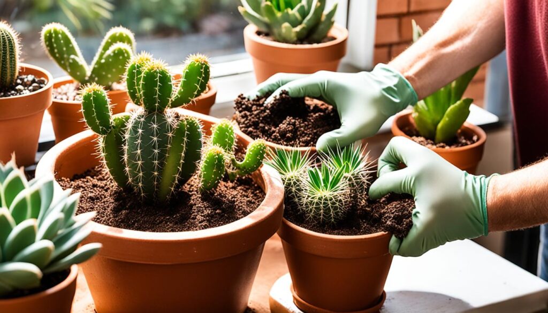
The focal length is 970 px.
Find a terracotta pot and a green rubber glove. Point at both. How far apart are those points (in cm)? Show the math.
Terracotta pot: pixel (294, 54), depth ≈ 140.0 cm
Green rubber glove: pixel (348, 98), depth ≈ 129.0 cm
Difference in the image plane ≈ 9.9 cm
Depth difference = 140.0 - 129.0 = 11.0 cm
Total distance = √(difference in the image plane² + depth difference²) = √(9.9² + 11.0²) = 14.8 cm
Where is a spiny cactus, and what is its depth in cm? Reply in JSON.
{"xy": [150, 129], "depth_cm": 102.3}
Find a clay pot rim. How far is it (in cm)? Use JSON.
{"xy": [208, 233], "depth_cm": 97.7}
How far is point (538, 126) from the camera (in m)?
1.375
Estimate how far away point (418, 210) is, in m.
1.111
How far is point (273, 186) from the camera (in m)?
1.071
